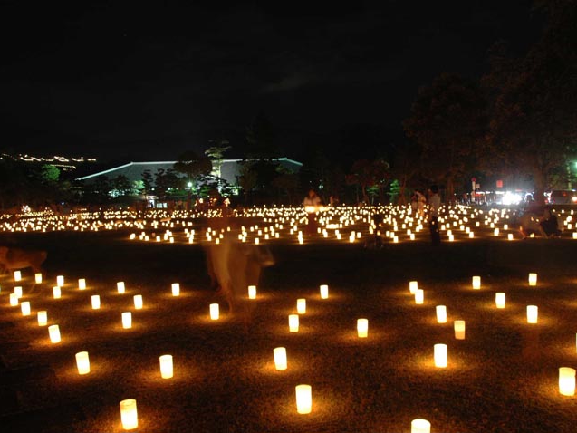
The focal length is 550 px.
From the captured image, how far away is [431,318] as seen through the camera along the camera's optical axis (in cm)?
715

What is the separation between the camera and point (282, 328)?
690cm

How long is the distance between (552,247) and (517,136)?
497 inches

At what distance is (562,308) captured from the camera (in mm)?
7418

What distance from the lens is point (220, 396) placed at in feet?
15.6

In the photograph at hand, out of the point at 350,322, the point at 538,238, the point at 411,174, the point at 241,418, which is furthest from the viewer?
the point at 411,174

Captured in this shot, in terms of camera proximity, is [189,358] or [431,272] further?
[431,272]

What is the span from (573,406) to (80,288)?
8598mm

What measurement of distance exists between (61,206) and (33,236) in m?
26.3

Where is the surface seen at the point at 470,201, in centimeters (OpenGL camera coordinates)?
(1895, 155, -5727)

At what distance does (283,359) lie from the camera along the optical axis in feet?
17.4

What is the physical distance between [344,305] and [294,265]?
174 inches

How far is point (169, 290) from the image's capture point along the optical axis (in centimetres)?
981

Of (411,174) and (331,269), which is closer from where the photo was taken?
(331,269)

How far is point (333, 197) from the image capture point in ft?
181

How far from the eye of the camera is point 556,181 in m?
60.2

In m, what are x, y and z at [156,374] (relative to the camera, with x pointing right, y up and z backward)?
(-1.28, -1.53, -5.37)

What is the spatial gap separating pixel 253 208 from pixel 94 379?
48.2 metres

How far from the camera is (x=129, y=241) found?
20.6 meters

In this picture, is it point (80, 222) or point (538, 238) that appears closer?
point (538, 238)

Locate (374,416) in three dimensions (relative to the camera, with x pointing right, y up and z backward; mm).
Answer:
(663, -1537, -4243)

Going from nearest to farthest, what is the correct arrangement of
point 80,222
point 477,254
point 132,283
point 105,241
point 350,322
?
point 350,322 → point 132,283 → point 477,254 → point 105,241 → point 80,222

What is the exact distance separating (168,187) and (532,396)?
2413 inches
